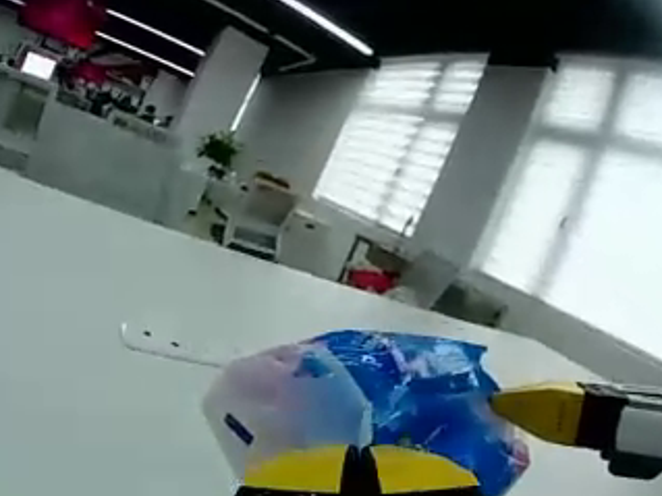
[request] I want to know how far the point at (590, 138) is from the camera. (in m) Just the number.
[reply] 2.38
[request] camera to the point at (277, 212) distance pls
(in m) Just the number.
[reply] 3.35
[request] Relative to the camera, is the point at (225, 117) nearer than the point at (436, 84)?
[reply] No.
[request] What's the range from the camera to the point at (98, 75) in m? Just the number.
[reply] 5.11
[request] What depth would a depth sensor at the camera report for the point at (268, 156) in m? Just the number.
[reply] 5.70
[request] Distance, the point at (636, 148) to the point at (268, 156) in m? Just the number.
[reply] 4.50
[request] how far away is the point at (636, 148) from the camera in this shot
(in m) Just the number.
[reply] 2.09
